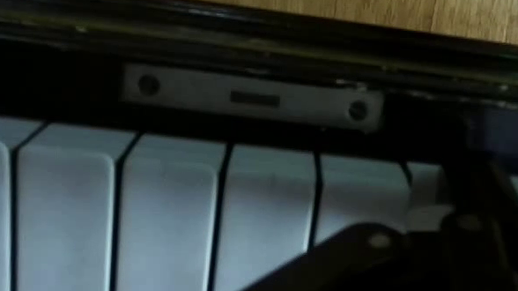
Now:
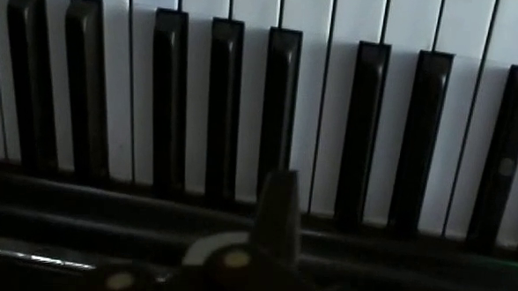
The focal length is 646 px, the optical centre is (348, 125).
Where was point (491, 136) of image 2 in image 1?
out of view
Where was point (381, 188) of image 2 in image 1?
out of view
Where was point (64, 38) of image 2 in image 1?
out of view
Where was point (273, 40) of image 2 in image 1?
out of view
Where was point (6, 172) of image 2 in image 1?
out of view
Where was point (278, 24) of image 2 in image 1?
out of view
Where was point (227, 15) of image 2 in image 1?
out of view
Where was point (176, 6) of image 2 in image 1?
out of view
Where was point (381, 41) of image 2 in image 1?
out of view
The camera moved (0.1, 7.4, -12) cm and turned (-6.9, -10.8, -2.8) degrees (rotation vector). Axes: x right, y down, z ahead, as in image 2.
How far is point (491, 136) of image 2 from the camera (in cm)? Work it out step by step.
In image 1: out of view, so can't triangulate
Depth: about 30.9 cm
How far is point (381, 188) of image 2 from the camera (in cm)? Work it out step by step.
In image 1: out of view, so can't triangulate
Depth: about 32.9 cm
